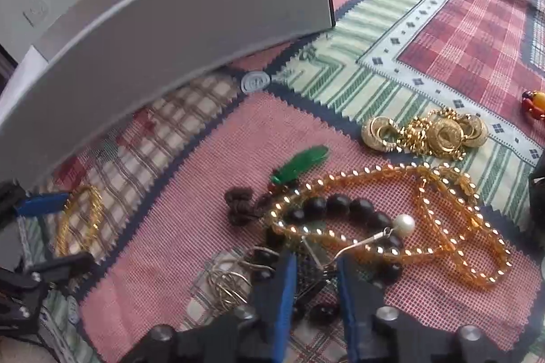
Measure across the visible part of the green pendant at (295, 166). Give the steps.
True size: about 4.0 cm
Edges: (270, 183), (327, 146)
Apparent size = sqrt((327 - 270)^2 + (183 - 146)^2) = 68 px
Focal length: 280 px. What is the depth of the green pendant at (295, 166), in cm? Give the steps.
Depth = focal length * true size / apparent size = 280 * 4.0 / 68 = 16.5 cm
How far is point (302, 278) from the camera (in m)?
0.135
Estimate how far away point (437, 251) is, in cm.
13.0
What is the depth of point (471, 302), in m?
0.119
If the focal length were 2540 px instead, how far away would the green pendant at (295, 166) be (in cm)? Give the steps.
Depth = focal length * true size / apparent size = 2540 * 4.0 / 68 = 149.4 cm
